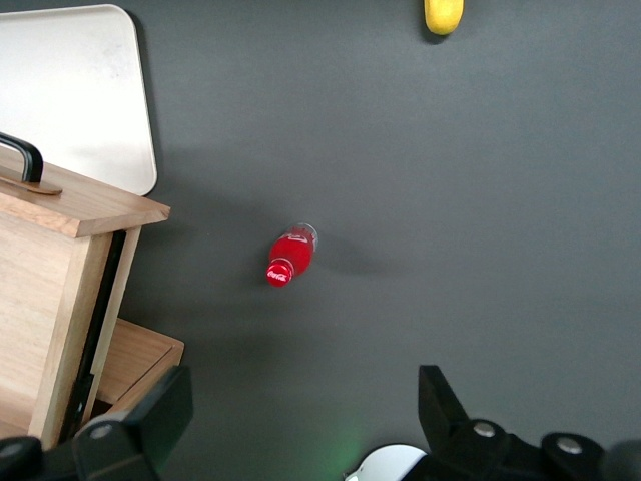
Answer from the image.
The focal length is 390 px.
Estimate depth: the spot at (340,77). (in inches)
around 21.7 in
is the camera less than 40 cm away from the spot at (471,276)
no
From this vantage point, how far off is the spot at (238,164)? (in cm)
around 58.5 cm
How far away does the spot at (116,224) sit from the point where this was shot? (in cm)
around 32.1 cm
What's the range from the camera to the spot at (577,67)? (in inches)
around 21.0 in
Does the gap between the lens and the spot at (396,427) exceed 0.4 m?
yes
